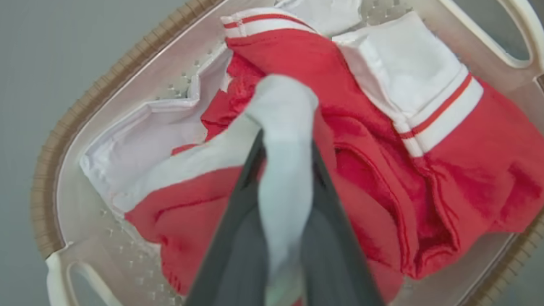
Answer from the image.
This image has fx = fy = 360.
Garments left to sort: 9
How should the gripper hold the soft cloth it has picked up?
Pinch a fold firmly and lift slowly.
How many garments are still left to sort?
There are 9 garments left to sort.
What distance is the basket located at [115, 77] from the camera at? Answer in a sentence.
The range from the camera to the basket located at [115, 77] is 20.3cm.
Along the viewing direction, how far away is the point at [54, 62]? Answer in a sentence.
Measured from the camera, the point at [54, 62] is 35.2cm away.
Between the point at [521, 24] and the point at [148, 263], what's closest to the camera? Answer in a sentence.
Measured from the camera, the closer of the point at [521, 24] and the point at [148, 263] is the point at [521, 24].
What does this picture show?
A gripper is holding a piece of pale fabric above a basket of red and white clothes.
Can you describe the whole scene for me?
The camera looks down past dark gripper jaws that are holding a blurry, pale piece of fabric. Below is a light-coloured basket with a tan rim and handles, containing red and white clothing. The surface around the basket is plain grey.
